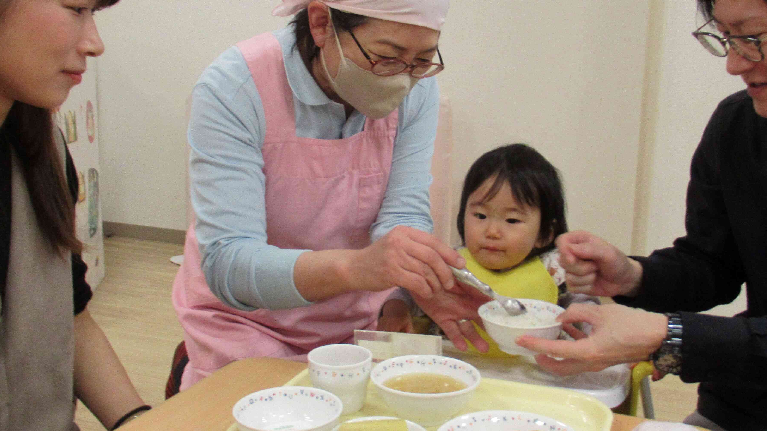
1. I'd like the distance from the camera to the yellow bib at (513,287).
around 1.405 metres
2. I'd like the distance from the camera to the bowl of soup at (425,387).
around 0.958 metres
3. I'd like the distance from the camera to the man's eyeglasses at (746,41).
around 1.033 metres
